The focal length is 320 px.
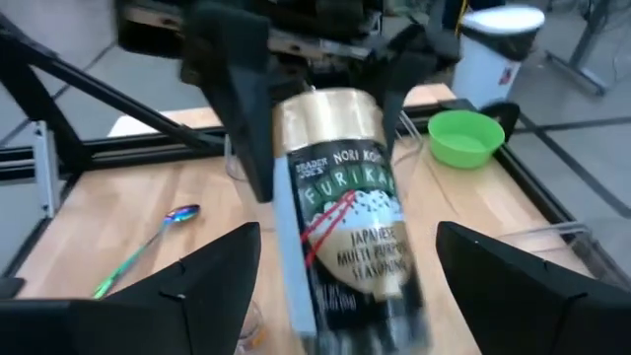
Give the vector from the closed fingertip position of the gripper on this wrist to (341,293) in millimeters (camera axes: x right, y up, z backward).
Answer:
(-2, -23, -8)

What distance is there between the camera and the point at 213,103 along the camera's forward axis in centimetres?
16.0

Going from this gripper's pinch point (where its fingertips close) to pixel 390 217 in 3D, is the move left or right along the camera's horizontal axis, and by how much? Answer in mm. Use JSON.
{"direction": "right", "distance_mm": 19}

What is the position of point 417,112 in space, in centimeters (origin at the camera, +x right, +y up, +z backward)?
(19.7, 13.2, -62.6)

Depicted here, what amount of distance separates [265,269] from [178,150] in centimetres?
30.1

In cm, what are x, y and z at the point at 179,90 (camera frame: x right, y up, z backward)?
(-109.1, 71.7, -252.9)

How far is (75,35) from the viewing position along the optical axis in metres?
3.556

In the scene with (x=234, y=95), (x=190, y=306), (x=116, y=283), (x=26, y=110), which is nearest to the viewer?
(x=190, y=306)

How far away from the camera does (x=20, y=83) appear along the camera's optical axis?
45.5 cm

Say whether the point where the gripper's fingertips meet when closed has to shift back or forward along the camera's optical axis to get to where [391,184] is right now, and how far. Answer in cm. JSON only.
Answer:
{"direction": "forward", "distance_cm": 2.8}

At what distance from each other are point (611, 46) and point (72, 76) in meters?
3.933

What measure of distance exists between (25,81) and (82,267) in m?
0.283

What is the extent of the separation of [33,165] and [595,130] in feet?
8.935

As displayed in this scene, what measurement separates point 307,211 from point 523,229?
0.418 meters

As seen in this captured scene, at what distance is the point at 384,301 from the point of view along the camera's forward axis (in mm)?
116

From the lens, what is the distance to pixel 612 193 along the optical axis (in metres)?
1.612

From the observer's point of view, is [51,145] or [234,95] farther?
[51,145]

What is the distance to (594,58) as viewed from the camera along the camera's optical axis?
2721mm

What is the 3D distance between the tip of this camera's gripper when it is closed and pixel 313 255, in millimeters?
21

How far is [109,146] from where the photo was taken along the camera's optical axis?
0.591m

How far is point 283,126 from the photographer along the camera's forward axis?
0.451ft

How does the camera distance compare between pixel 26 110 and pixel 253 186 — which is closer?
pixel 253 186

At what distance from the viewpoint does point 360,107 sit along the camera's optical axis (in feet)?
0.455

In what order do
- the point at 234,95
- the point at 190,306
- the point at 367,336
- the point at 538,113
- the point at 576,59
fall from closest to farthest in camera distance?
1. the point at 190,306
2. the point at 367,336
3. the point at 234,95
4. the point at 538,113
5. the point at 576,59

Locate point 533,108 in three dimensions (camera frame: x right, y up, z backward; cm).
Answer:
(152.6, 50.3, -223.0)

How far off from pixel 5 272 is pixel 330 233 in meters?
0.520

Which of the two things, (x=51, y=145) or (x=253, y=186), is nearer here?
(x=253, y=186)
